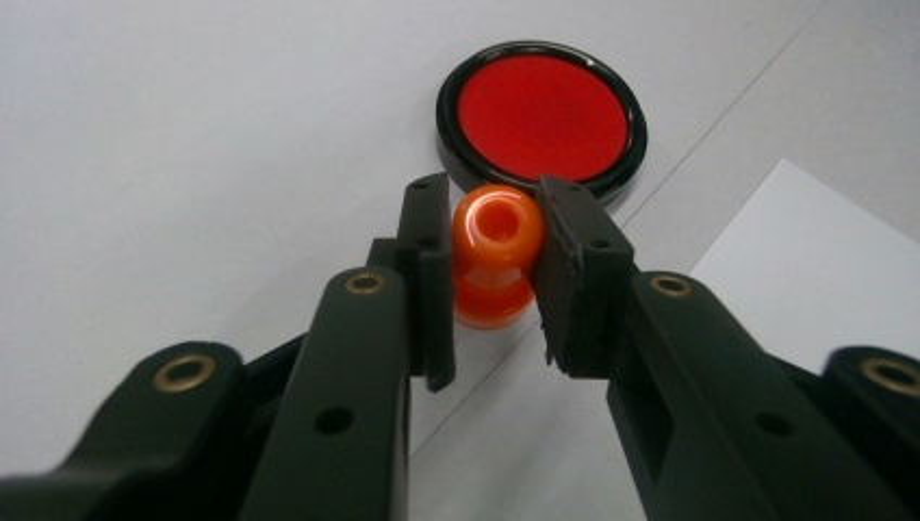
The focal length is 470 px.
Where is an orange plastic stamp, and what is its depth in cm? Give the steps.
Location: (495, 215)
Edges: (497, 185), (497, 326)
Size in the image = 326 - 185 = 141 px
Actual size ≈ 3.2 cm
Depth = focal length × actual size / size in the image = 470 × 3.2 / 141 = 10.7 cm
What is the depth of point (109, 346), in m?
0.117
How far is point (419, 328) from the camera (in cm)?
8.4
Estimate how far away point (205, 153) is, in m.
0.147
